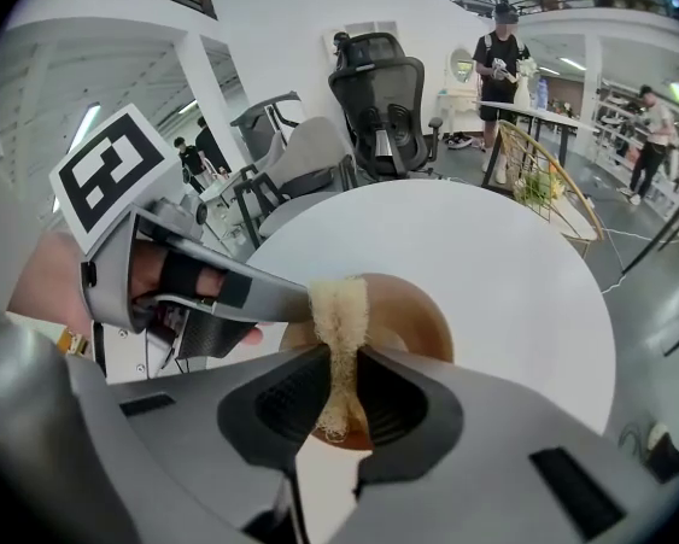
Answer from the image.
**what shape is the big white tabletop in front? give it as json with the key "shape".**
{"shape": "round"}

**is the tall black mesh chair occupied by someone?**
no, nobody is sitting in it.

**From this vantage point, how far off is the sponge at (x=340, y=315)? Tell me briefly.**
Close to 10.3 centimeters.

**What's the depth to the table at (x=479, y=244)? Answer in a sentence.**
It's 19.1 centimeters away.

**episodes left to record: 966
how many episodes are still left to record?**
966 episodes

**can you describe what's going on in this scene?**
a gripper is holding a pale yellow, spongy-looking piece over a round brown item on a white table, with a second device carrying a black and white marker beside it. behind the table there are chairs, and several people are standing around a bright indoor space.

